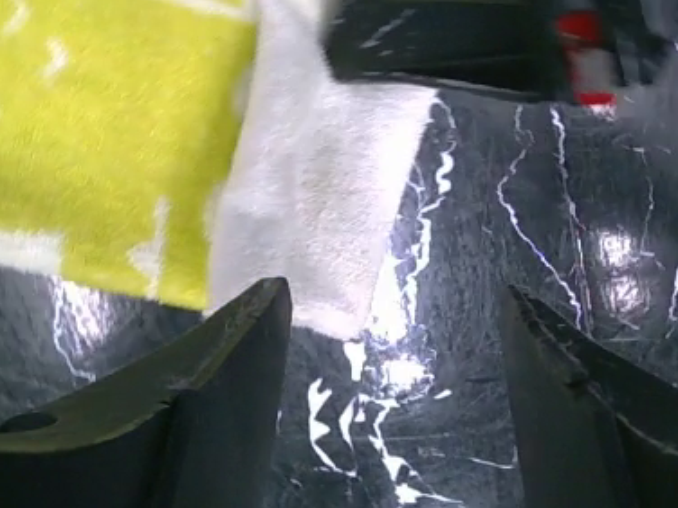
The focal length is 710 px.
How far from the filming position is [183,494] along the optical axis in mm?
84

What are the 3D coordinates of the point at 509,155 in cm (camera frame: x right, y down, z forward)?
(5.8, -3.3, 23.2)

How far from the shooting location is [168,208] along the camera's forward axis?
8.06 inches

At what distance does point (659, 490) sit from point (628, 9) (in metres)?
0.086

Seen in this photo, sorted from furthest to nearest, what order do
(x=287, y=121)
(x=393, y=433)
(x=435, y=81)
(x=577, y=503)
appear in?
(x=393, y=433) → (x=287, y=121) → (x=435, y=81) → (x=577, y=503)

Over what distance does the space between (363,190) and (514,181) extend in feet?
0.198

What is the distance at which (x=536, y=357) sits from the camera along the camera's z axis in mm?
115

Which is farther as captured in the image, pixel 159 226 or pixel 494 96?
pixel 159 226

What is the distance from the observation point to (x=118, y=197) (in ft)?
0.664

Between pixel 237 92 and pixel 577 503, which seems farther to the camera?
pixel 237 92

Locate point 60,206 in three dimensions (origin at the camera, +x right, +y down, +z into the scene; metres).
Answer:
(-0.076, -0.013, 0.199)

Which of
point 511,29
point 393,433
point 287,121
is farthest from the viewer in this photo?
point 393,433

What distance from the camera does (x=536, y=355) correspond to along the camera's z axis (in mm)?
115

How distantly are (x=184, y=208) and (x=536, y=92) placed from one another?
107mm

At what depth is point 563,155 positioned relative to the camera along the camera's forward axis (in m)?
0.235

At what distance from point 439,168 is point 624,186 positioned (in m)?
0.070

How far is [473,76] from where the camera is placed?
0.161 meters

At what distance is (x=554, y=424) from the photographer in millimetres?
102

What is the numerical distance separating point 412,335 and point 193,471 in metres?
0.161

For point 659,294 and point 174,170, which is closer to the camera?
point 174,170

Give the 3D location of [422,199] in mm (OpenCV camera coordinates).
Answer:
(28, -18, 231)

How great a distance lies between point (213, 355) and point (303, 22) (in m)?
0.120

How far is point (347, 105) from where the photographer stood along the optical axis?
0.654 ft
